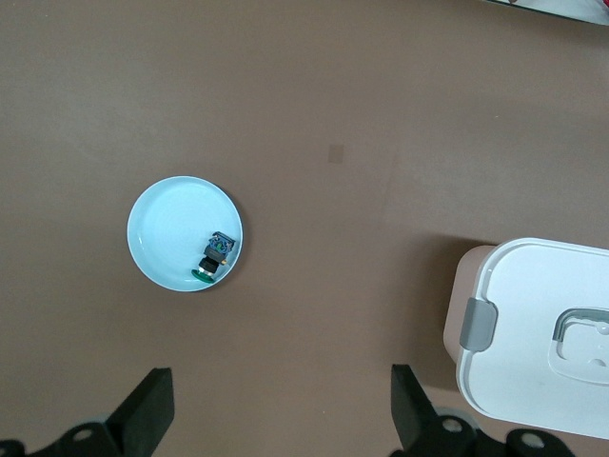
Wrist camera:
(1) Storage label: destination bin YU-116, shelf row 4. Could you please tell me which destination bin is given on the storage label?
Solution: The destination bin is YU-116.
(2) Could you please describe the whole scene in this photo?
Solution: The photo looks down on a plain brown surface with a round light blue plate on the left, holding a small figure with dark and green parts. A container with a white lid and grey clips sits at the lower right, partly out of view. Two black gripper fingers reach in from the bottom edge, and a bit of something white shows in the top right corner.
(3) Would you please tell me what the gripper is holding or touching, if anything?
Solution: The gripper does not appear to be holding or touching anything.
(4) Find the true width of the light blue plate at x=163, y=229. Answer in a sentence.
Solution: I'd put it at 7.4 inches.
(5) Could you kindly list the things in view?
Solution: In view are a plate, a small toy-like figure, a lidded container, black gripper fingers, a brown surface and part of a white object in a corner.
